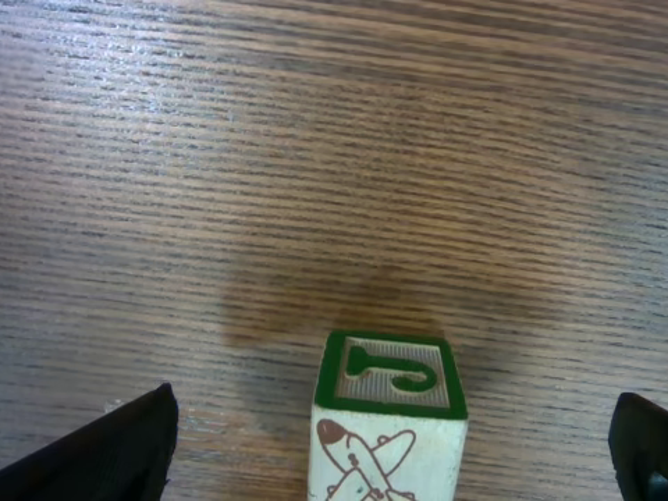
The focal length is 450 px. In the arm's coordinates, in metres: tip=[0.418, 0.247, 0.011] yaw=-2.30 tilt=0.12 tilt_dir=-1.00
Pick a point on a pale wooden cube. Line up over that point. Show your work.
Pale wooden cube: pixel (390, 402)
Where the gripper would land: (392, 415)
Gap right in the picture ≈ -0.002 m
Gap up in the picture ≈ 0.009 m
Picture right, in the arm's axes = (cos(yaw), sin(yaw)) = (cos(-2.30), sin(-2.30)) = (-0.666, -0.746)
Picture up, in the arm's axes = (-sin(yaw), cos(yaw)) = (0.746, -0.666)
Move = gap right · picture right + gap up · picture up = -0.002 · (-0.666, -0.746) + 0.009 · (0.746, -0.666) = (0.008, -0.005) m
Target = tip + move = (0.418, 0.247) + (0.008, -0.005) = (0.426, 0.242) m
Distance to move = √(0.008² + (-0.005)²) = 0.009 m
Lined up to begin with (within 0.02 m)? 0.009 < 0.02, so yes
